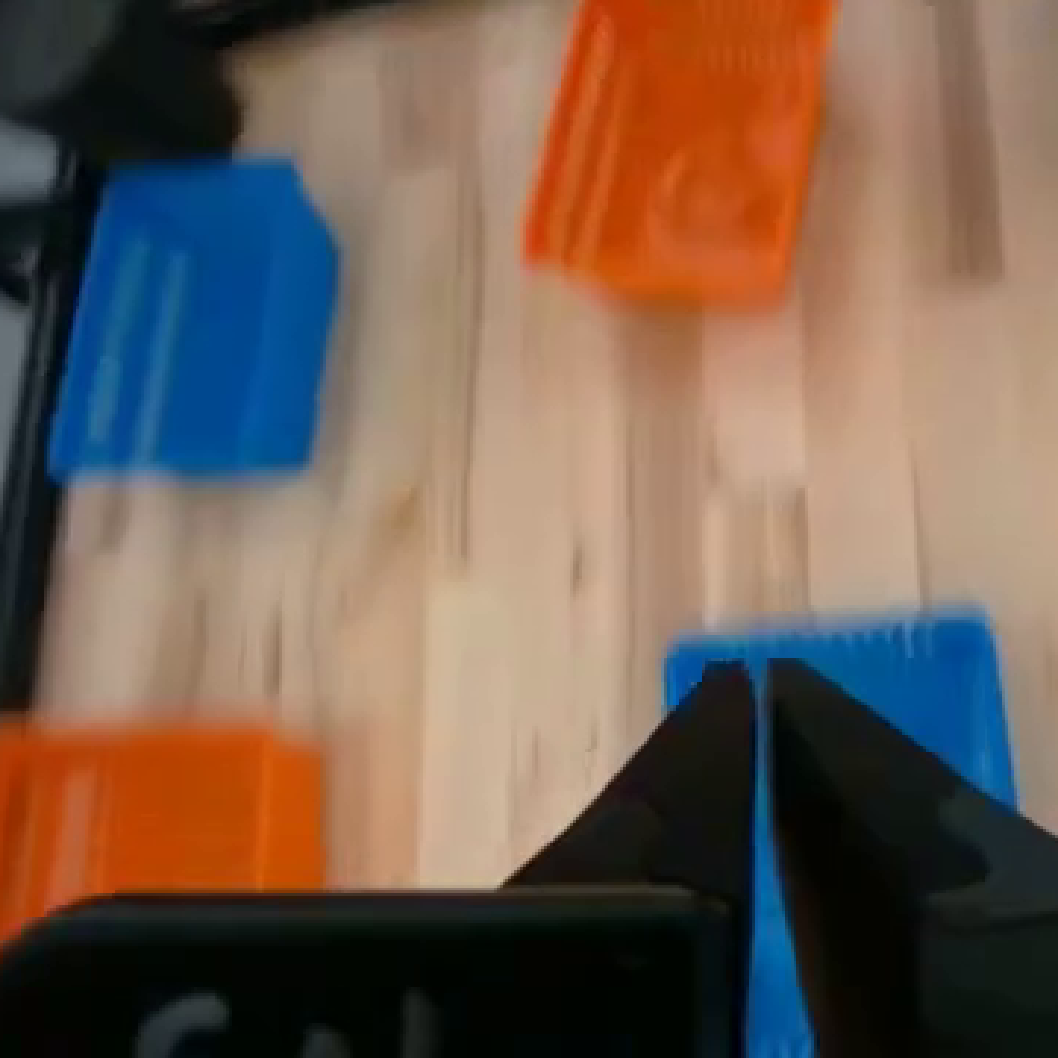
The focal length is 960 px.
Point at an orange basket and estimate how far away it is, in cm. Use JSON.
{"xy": [686, 119], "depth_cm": 45.2}
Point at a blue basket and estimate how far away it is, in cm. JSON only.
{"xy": [921, 665], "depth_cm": 33.8}
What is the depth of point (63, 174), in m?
0.543
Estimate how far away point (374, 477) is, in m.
0.462
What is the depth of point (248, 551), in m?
0.473
